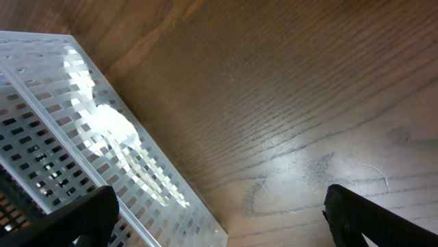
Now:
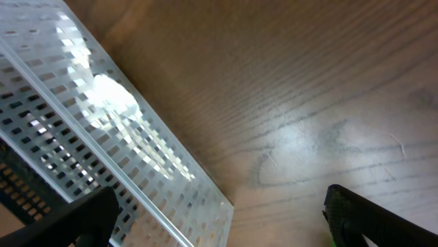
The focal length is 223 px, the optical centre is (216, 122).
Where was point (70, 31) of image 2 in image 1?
[77, 64]
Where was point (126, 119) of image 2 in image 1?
[126, 147]
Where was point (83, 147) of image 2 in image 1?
[80, 172]
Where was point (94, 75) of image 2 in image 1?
[97, 106]
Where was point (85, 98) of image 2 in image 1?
[88, 128]
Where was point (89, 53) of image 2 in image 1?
[93, 84]
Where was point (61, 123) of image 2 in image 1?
[60, 148]
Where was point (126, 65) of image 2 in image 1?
[127, 95]
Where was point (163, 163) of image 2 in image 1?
[160, 191]
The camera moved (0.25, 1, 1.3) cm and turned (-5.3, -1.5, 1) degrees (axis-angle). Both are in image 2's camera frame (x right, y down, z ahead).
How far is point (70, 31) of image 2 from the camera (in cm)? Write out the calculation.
In image 1: (77, 64)
Lens distortion: small
Without the rotation = (77, 64) rotated by (5.3, 1.5, -1) degrees = (80, 45)
Parallax in y = 45 − 31 = 14 px
Pixels from centre = 45 − 122 = -77 px
Depth = (focal length × move down − pixels from centre × move ahead) ÷ parallax = (223 × 1 − (-77) × 1.3) ÷ 14 = (223 − (-100.1)) ÷ 14 = 323.1 ÷ 14 = 23.1 cm
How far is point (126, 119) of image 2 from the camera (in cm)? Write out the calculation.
In image 1: (126, 147)
Lens distortion: small
Without the rotation = (126, 147) rotated by (5.3, 1.5, -1) degrees = (134, 128)
Parallax in y = 128 − 119 = 9 px, too small to triangulate
Depth ≈ 22.4 cm
